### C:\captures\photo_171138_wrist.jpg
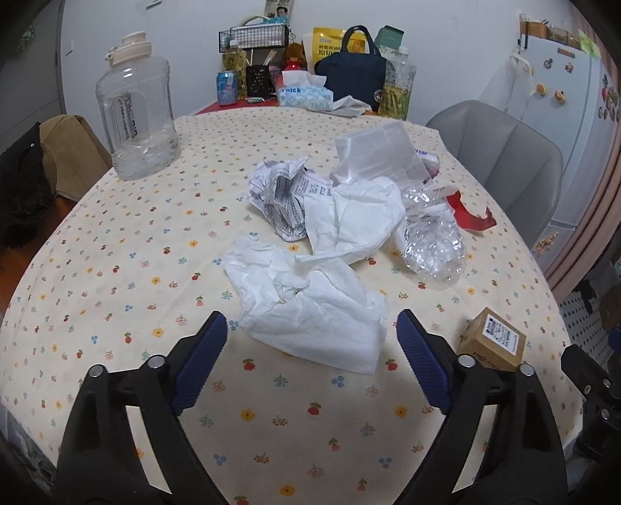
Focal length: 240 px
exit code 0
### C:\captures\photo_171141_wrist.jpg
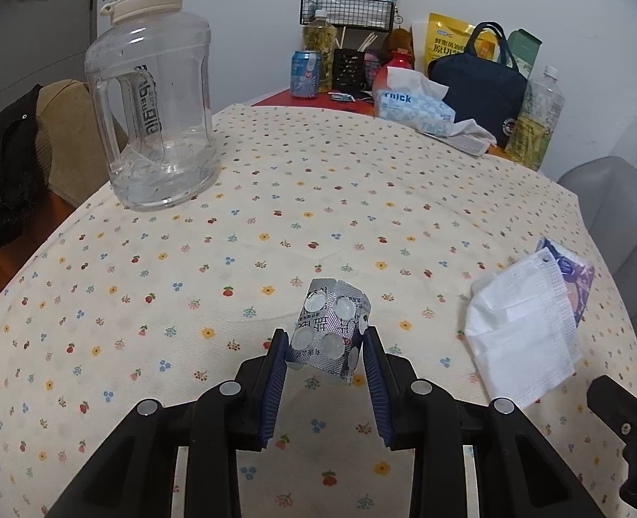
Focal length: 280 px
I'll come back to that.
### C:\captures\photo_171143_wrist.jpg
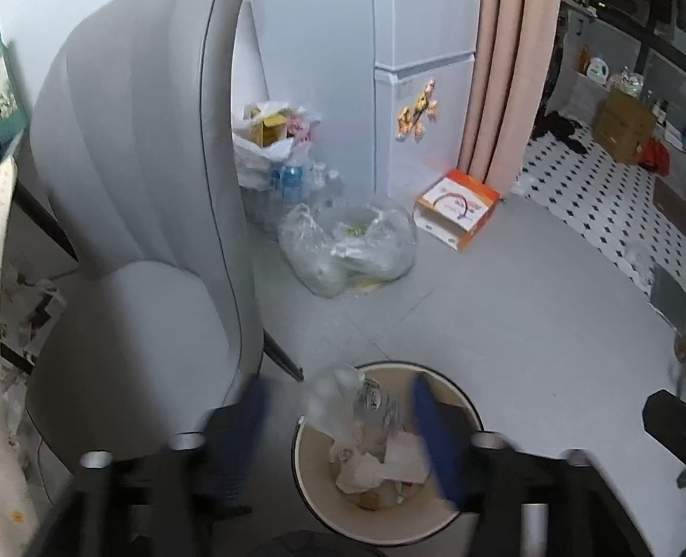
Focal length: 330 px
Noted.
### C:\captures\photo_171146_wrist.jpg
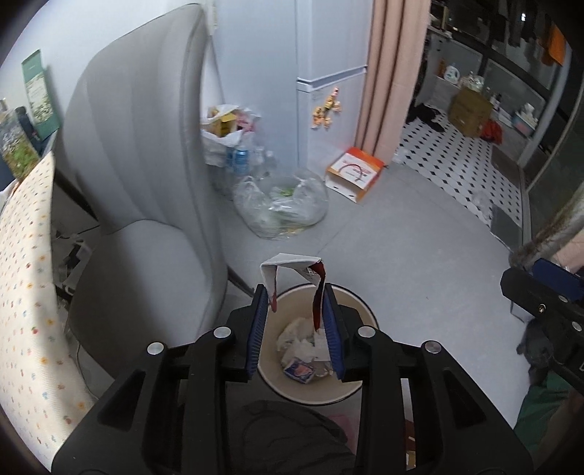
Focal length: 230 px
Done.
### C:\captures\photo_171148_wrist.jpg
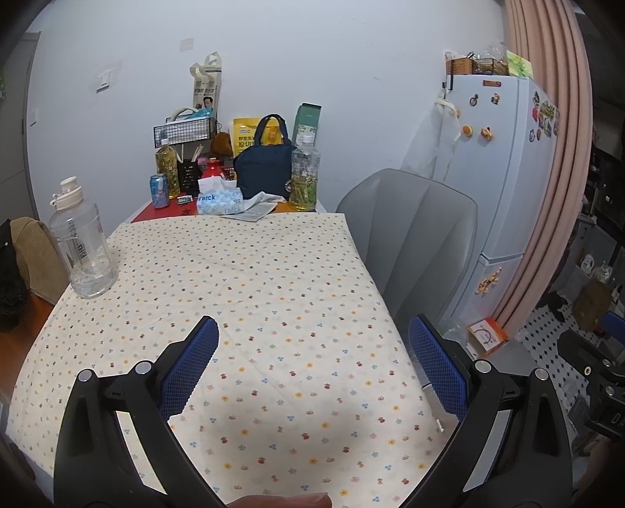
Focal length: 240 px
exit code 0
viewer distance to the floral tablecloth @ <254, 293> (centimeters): 40.0
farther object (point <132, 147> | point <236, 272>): point <132, 147>
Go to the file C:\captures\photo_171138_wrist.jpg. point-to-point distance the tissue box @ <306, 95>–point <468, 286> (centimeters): 55.2
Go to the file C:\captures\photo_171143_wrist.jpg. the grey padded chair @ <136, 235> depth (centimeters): 47.7
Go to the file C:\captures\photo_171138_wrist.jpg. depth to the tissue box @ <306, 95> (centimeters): 51.0
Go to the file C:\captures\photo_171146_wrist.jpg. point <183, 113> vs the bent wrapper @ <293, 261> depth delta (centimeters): 8.0
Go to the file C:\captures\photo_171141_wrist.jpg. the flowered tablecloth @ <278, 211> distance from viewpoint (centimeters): 23.7
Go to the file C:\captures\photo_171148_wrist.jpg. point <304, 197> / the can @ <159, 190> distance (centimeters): 49.4
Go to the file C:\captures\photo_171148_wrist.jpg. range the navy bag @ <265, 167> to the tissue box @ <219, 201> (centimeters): 19.4
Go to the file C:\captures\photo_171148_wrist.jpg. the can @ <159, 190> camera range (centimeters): 67.2
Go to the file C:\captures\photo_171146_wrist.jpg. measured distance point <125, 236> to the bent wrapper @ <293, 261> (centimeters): 56.8
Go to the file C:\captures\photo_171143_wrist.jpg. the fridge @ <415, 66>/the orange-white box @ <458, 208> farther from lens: orange-white box
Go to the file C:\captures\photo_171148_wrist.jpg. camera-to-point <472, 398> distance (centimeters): 5.4
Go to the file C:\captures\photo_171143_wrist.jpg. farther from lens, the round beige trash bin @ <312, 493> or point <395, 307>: point <395, 307>
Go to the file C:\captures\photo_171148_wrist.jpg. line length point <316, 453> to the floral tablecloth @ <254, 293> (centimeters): 27.6
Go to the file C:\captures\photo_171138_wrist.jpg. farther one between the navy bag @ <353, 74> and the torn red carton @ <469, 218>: navy bag
